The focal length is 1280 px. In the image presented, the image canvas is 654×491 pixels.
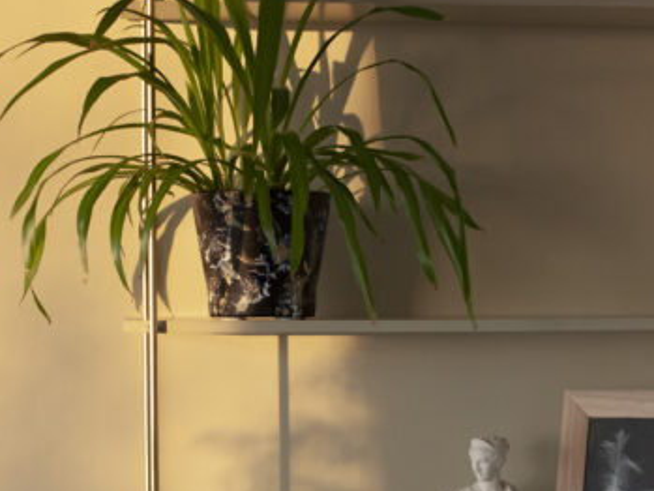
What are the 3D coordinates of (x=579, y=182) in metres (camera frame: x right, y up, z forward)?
(0.44, 0.11, 2.27)

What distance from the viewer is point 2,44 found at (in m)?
2.15

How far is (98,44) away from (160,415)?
65 cm

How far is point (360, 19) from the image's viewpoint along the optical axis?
6.64 feet

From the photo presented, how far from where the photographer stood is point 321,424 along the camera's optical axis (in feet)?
7.20

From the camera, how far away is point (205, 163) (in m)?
2.05

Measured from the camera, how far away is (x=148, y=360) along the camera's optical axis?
1969mm

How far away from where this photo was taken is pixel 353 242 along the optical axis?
184cm

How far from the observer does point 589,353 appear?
89.3 inches

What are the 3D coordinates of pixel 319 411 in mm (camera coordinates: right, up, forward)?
(-13, -285, 2197)

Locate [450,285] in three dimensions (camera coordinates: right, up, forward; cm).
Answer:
(21, -7, 224)

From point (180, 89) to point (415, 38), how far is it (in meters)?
0.41

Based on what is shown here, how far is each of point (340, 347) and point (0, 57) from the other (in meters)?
0.74

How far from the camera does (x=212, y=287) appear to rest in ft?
6.45

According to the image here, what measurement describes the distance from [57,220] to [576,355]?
93 cm

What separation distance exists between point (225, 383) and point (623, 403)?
2.17ft

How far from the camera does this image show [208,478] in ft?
7.11

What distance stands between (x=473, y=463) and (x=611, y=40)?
791 mm
